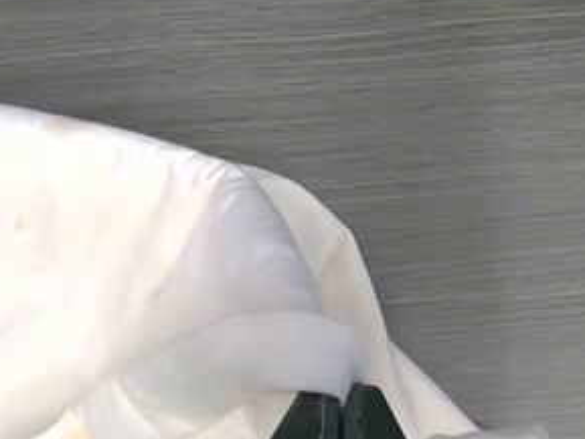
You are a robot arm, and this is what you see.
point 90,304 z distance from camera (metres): 0.305
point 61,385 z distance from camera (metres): 0.311
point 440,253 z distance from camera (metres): 0.337
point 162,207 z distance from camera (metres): 0.283
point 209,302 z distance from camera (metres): 0.259
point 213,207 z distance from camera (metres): 0.270
